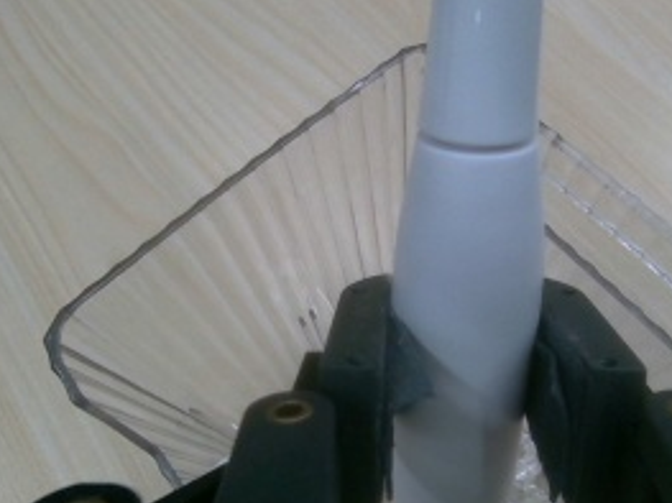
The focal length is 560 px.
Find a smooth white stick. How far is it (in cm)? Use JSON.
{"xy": [468, 251], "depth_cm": 8.3}
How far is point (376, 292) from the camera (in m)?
0.10
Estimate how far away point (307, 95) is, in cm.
25.5
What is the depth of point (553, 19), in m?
0.28
